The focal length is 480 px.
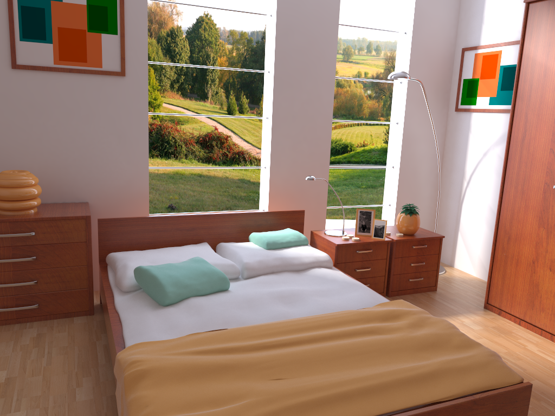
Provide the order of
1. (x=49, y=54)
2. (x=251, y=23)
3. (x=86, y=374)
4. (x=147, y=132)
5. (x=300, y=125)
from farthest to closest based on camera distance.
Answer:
1. (x=251, y=23)
2. (x=300, y=125)
3. (x=147, y=132)
4. (x=49, y=54)
5. (x=86, y=374)

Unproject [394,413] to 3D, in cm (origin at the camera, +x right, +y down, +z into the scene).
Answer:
(39, 69, 162)

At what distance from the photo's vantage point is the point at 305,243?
125 inches

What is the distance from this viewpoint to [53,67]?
292cm

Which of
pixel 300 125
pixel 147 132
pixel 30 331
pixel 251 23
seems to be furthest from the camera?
pixel 251 23

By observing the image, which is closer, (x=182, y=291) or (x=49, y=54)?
(x=182, y=291)

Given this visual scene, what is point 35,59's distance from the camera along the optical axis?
2.88 metres

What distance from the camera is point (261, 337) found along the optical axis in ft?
6.55

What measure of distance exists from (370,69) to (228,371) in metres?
4.75

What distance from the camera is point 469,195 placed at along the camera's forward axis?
13.1 ft

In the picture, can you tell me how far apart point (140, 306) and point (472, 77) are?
3.16m

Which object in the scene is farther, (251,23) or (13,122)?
(251,23)

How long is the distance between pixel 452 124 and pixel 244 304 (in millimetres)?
2705

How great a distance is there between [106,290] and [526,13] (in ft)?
9.64

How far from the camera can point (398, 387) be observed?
67.0 inches

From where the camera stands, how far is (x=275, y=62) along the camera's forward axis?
3.48m

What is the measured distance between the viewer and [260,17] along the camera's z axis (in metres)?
5.42

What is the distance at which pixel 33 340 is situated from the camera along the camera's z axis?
8.45 ft

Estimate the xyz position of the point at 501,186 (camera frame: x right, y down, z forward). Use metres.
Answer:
(1.46, -0.14, 3.13)

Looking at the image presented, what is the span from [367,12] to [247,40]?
1444 mm

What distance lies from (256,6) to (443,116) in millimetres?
2534

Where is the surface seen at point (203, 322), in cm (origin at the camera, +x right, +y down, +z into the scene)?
(-34, 52, 218)

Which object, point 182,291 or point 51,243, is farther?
point 51,243
